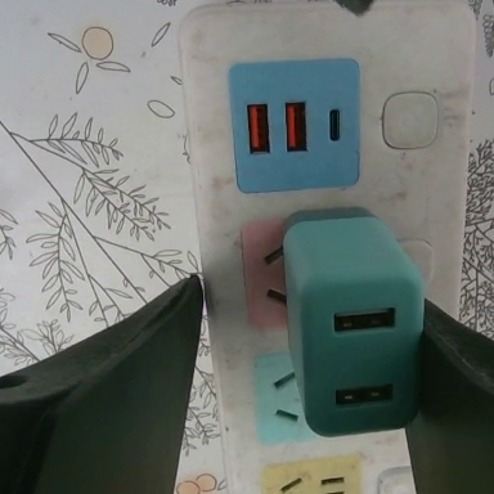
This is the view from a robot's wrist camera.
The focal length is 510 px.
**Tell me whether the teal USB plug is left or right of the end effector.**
Right.

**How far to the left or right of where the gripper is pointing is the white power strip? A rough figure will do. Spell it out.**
Thirty-one millimetres to the right.

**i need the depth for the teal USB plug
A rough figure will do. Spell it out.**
One hundred three millimetres.

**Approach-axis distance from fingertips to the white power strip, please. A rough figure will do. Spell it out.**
Thirty-nine millimetres.

